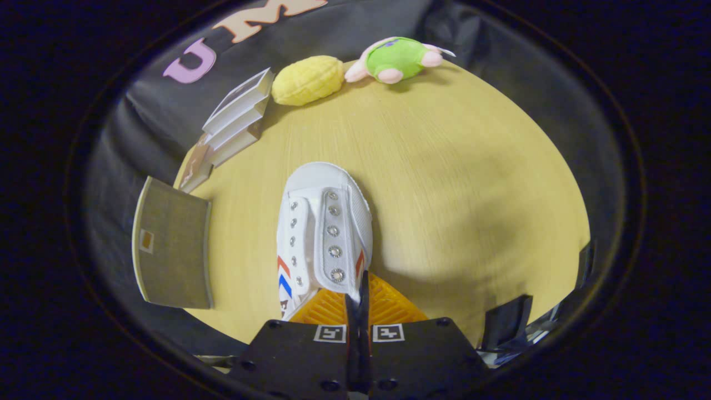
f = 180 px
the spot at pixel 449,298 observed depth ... 14.7 centimeters
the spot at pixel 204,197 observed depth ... 33.7 centimeters
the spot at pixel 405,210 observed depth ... 19.5 centimeters
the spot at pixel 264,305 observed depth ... 20.1 centimeters
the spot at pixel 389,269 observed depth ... 17.6 centimeters
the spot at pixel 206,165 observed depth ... 35.0 centimeters
